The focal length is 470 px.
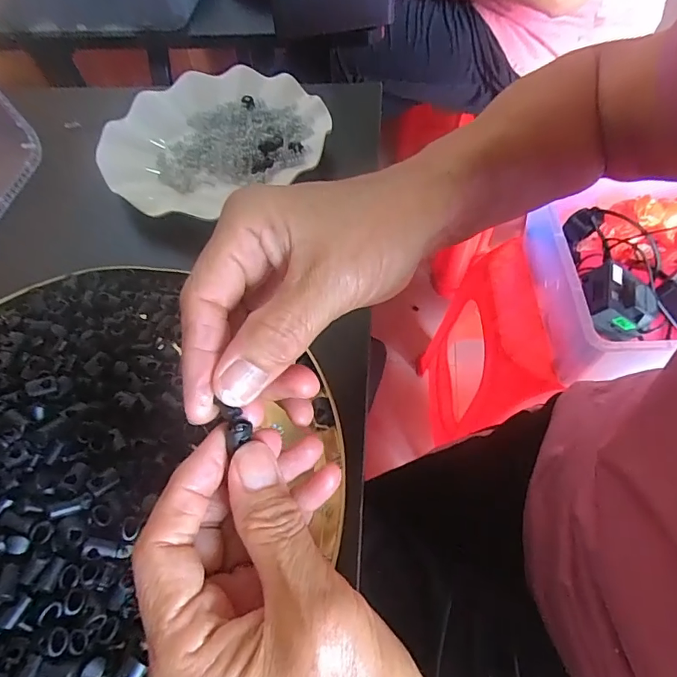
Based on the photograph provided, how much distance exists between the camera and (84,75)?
60.0 cm

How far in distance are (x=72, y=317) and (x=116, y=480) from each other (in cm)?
12.2

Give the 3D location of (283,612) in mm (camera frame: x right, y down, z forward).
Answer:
(-17, 85, 144)

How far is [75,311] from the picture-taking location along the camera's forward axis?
306 mm

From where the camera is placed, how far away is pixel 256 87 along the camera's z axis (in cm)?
42.2

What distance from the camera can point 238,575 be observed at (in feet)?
0.574

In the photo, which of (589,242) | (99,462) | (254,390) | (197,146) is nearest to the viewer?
(254,390)

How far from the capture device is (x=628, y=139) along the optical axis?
11.18 inches

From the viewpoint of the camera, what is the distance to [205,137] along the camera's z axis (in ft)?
1.338

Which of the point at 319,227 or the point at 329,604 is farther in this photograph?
the point at 319,227

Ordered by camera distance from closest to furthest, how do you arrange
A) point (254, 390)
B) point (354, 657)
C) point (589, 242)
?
point (354, 657) < point (254, 390) < point (589, 242)

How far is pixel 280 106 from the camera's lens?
410mm

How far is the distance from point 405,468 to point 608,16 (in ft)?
2.400

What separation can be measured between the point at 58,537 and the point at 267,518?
13.1 cm

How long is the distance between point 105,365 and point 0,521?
0.091 m

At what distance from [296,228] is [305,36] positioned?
435 millimetres

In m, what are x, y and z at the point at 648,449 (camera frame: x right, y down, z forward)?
(0.169, 0.060, 0.253)

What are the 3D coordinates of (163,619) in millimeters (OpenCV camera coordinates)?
(-53, 85, 141)

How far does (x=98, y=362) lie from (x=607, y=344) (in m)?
0.438

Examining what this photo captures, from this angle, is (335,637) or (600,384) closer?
(335,637)

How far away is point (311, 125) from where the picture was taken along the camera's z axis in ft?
1.271

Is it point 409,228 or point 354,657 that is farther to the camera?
point 409,228

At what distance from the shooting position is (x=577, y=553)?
29.8 centimetres
